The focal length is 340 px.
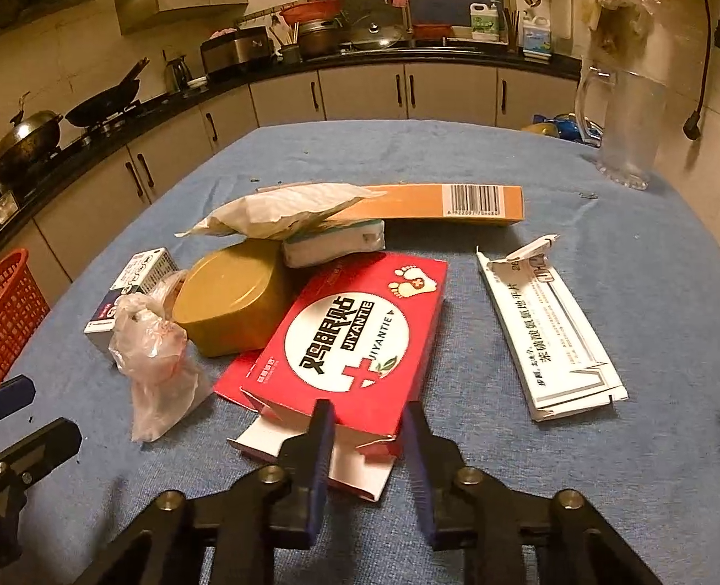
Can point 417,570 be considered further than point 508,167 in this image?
No

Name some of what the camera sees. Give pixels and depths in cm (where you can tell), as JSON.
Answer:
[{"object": "crumpled plastic bag", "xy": [157, 372], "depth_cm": 12.9}, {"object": "long orange box", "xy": [454, 204], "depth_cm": 21.3}, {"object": "red carton", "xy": [366, 339], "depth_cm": 15.0}, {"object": "clear jug", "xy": [625, 124]}, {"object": "flat white carton", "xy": [548, 333], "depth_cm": 15.6}, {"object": "tan tub", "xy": [231, 300], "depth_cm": 16.6}]

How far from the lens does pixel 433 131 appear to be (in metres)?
0.432

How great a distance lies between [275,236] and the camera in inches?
7.15

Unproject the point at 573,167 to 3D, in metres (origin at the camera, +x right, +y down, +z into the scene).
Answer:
(0.262, -0.161, 0.339)

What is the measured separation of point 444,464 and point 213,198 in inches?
14.07

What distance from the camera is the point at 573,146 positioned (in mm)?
401

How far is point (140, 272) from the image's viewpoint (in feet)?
0.637

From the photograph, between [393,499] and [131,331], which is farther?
[131,331]

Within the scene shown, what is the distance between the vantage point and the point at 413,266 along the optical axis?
182mm

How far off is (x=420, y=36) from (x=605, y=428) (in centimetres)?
186.4

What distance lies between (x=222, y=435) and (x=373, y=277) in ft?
0.370

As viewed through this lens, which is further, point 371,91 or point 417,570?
point 371,91

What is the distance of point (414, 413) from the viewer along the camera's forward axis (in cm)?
10.7

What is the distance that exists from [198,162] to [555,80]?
1.428 metres

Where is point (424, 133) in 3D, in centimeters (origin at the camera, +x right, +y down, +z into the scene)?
(8.8, -22.4, 42.9)

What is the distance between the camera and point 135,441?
14.2 centimetres

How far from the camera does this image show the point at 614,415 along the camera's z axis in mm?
127
